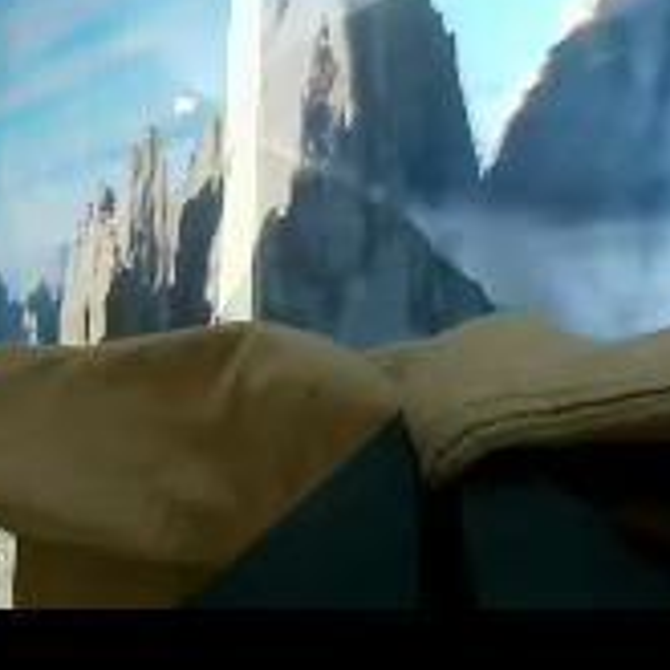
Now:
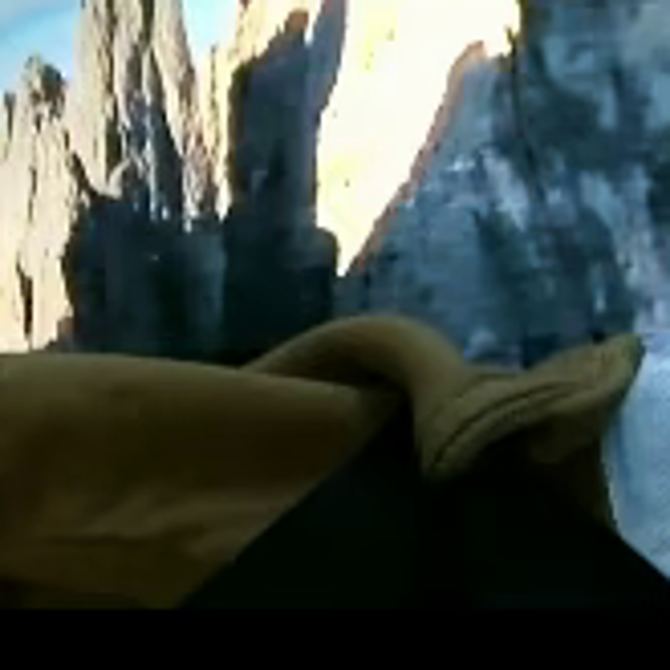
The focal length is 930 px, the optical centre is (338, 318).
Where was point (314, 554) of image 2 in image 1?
on the gripper
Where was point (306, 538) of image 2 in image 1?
on the gripper
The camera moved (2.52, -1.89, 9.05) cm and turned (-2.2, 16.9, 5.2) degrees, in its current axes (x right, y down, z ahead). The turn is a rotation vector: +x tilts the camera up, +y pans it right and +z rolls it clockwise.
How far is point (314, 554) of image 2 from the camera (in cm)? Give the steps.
In image 1: it moves with the camera, so can't triangulate
Depth by eye: about 11.0 cm
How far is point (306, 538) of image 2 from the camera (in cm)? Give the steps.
In image 1: it moves with the camera, so can't triangulate
Depth by eye: about 11.4 cm
